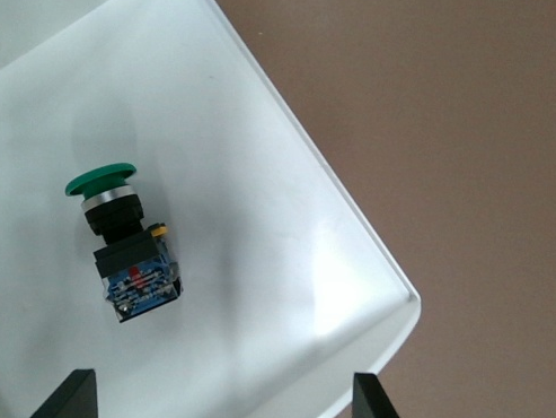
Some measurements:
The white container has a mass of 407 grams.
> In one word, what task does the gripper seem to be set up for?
Picking
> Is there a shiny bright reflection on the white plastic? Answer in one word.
Yes
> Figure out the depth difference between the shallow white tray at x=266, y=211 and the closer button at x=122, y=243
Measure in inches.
1.5
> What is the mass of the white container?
The white container has a mass of 407 grams.
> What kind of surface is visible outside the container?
It is a plain brown surface.
